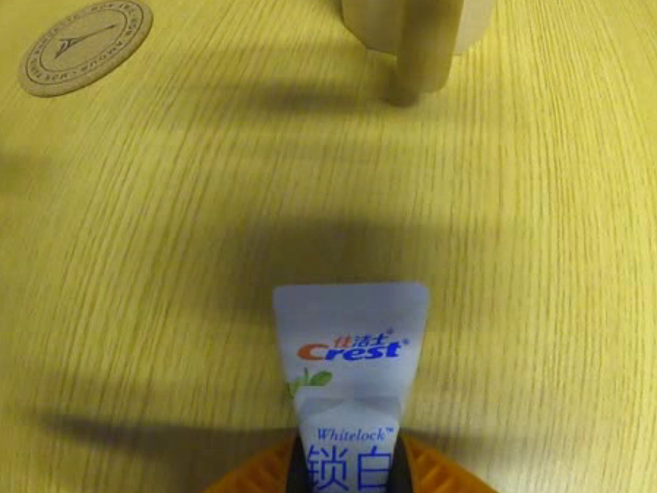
Prompt: Of the two, point (87, 25) and point (107, 258), which is closest to the camera?
Response: Point (107, 258)

Prompt: what is distance of point (505, 479) to the camera
Response: 5.2 inches

Prompt: between point (651, 92) and point (647, 372) which is further from camera
Response: Point (651, 92)

Prompt: From the camera, how far is point (239, 259)?
Response: 6.8 inches

Prompt: Between point (87, 25) and point (550, 160), how far is it?
Response: 11.3 inches

